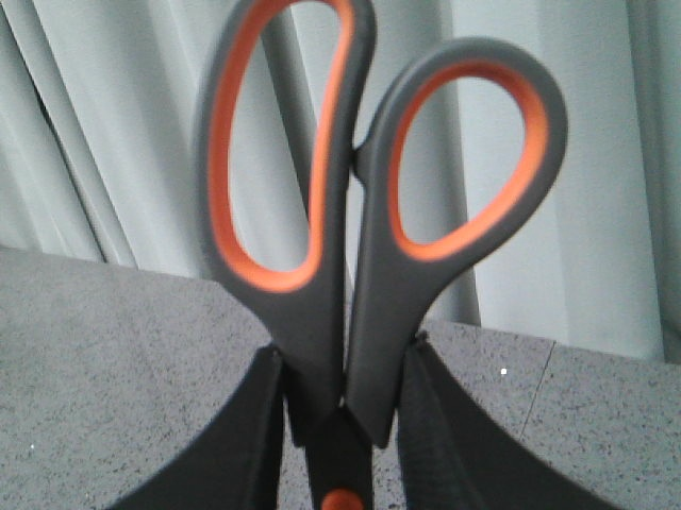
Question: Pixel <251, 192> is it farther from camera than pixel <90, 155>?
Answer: nope

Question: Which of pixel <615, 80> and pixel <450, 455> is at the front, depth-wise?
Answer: pixel <450, 455>

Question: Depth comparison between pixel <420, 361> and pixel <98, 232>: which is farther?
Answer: pixel <98, 232>

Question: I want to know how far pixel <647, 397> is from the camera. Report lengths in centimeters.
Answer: 33.6 cm

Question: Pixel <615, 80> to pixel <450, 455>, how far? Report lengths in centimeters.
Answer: 32.0 cm

